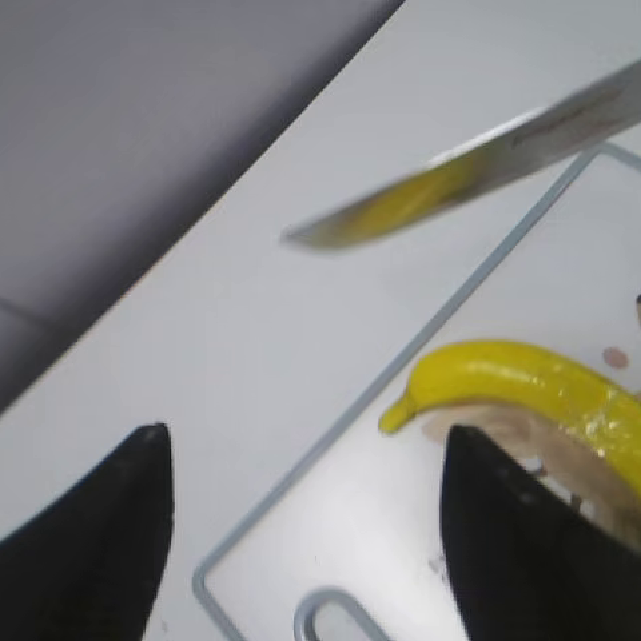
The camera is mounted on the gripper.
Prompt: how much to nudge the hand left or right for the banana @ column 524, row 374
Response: right: 11.3 centimetres

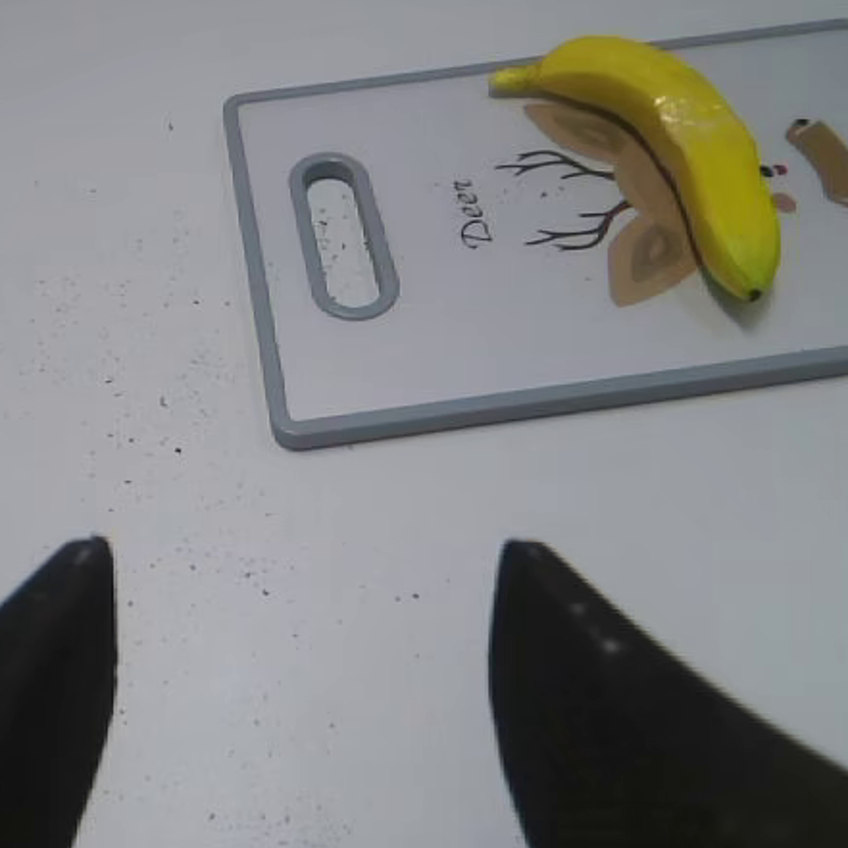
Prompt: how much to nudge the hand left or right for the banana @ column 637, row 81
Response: right: 16.3 centimetres

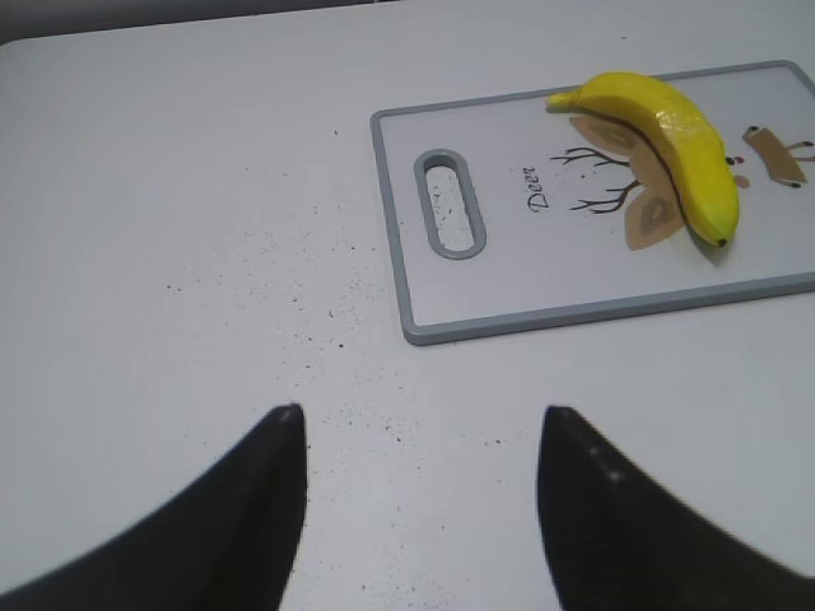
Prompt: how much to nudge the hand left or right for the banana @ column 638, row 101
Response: right: 16.0 centimetres

